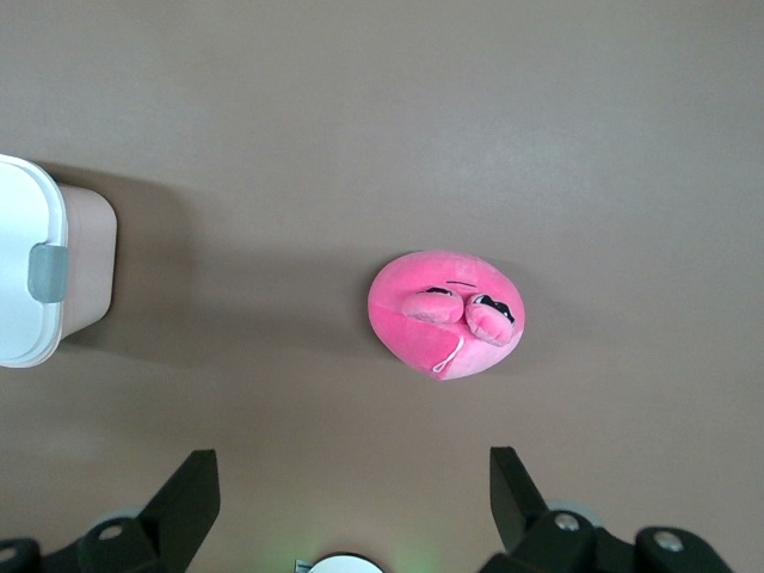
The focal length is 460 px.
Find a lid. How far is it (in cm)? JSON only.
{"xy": [32, 214], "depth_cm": 50.7}
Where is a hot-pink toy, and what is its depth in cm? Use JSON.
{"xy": [447, 313], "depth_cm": 44.7}
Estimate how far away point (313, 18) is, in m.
0.587
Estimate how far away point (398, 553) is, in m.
0.715
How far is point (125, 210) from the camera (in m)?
0.653
